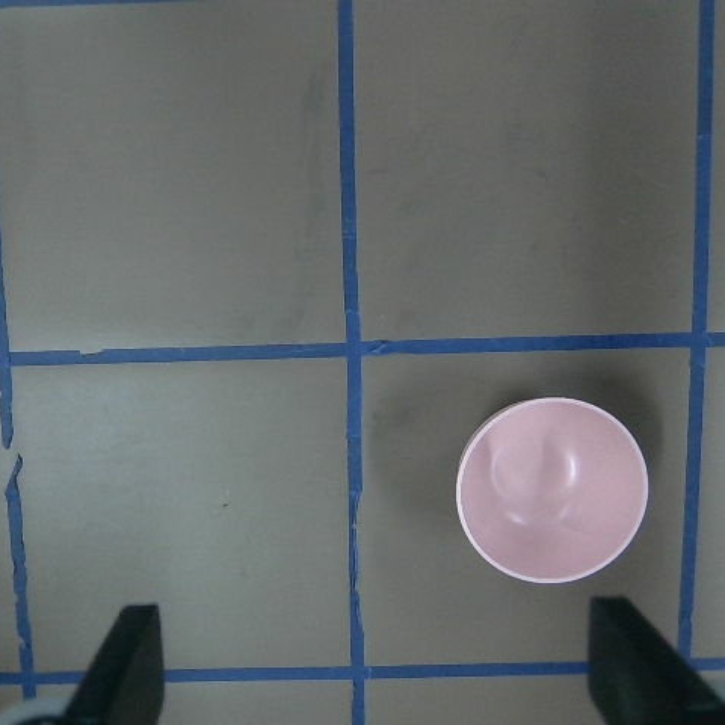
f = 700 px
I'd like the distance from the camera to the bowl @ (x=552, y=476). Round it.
49 centimetres
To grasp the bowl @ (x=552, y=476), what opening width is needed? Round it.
12 centimetres
